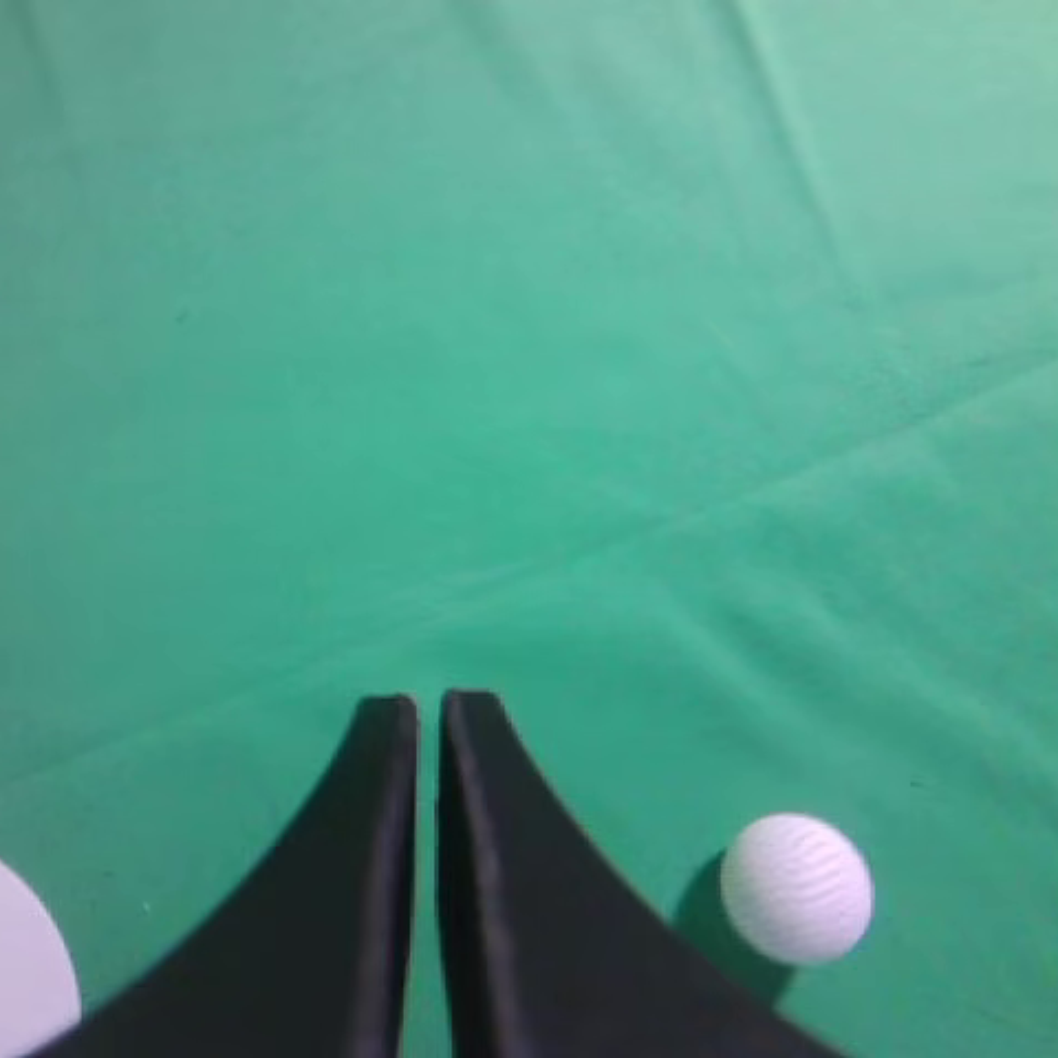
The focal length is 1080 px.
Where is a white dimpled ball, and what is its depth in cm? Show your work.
Location: (796, 882)
Endpoints: (747, 941), (848, 839)
Apparent size = √((848 - 747)² + (941 - 839)²) = 144 px
Real size ≈ 3.5 cm
Depth = focal length × real size / apparent size = 1080 × 3.5 / 144 = 26.2 cm
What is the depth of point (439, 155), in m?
0.34
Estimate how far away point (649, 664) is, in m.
0.33
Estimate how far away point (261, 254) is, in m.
0.33
